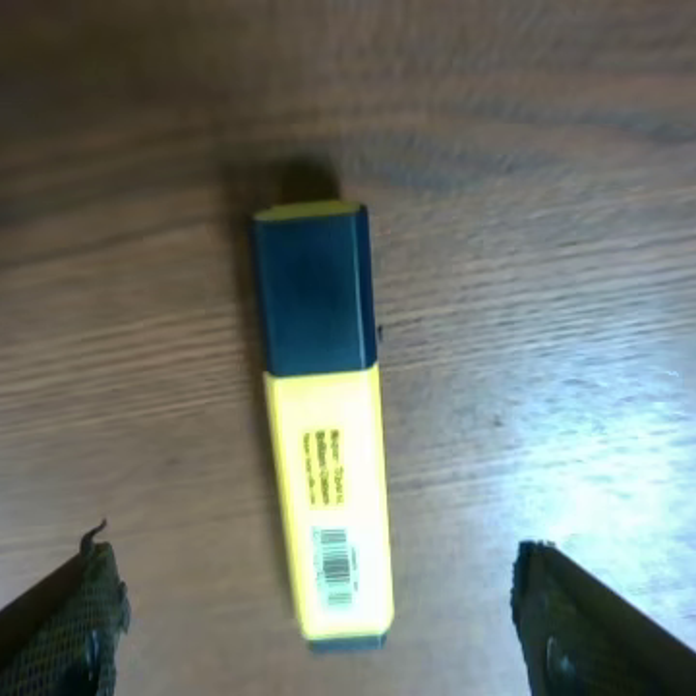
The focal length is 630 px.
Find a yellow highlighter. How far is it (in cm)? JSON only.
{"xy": [310, 234], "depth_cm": 12.4}
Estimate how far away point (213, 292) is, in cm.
14.6
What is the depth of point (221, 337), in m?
0.150
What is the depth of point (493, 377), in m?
0.155
